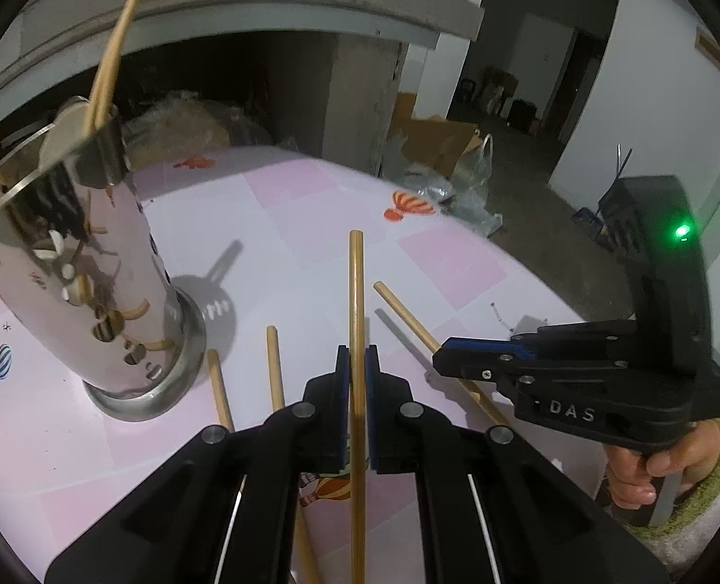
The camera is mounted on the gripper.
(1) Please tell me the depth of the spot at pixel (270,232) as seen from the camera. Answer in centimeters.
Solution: 27.0 centimeters.
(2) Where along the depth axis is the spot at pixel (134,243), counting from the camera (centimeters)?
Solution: 10.8 centimeters.
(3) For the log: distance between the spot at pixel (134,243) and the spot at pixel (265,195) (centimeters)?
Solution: 21.6 centimeters.
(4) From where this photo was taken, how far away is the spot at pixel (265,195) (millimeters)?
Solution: 305 millimeters.
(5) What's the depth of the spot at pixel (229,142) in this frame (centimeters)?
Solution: 41.5 centimeters.
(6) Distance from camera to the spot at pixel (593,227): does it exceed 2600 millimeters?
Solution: No.
